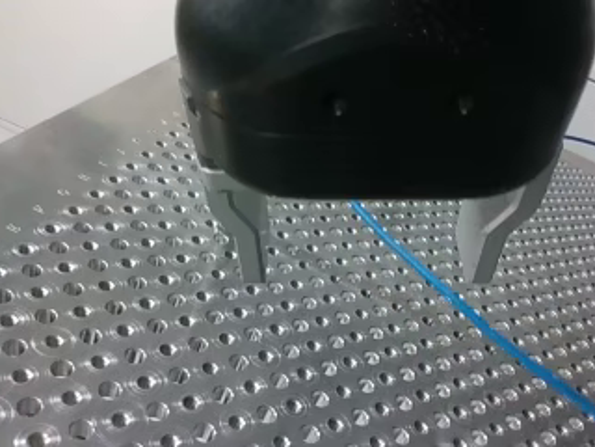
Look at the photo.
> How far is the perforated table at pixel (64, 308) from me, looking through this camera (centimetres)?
24.7 centimetres
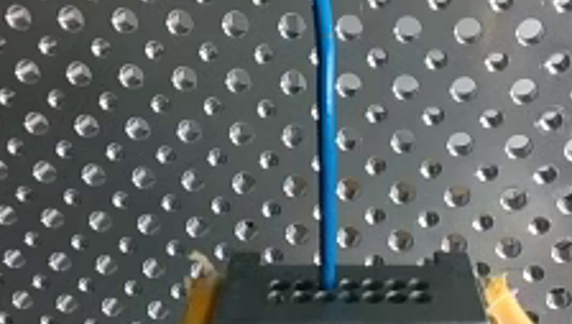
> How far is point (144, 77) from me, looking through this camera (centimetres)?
28.6 centimetres
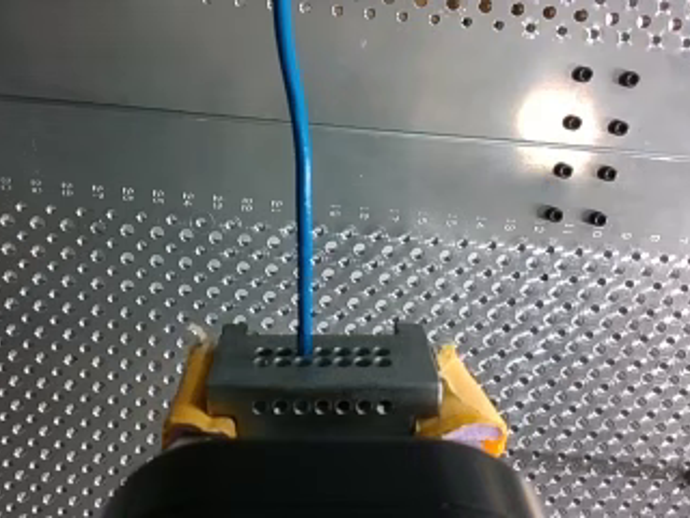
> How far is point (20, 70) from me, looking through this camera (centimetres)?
40.4 centimetres
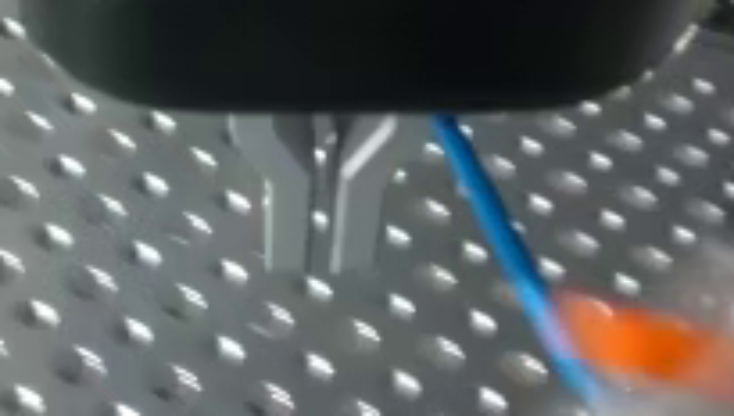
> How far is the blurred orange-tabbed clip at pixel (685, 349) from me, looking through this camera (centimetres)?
27.6 centimetres
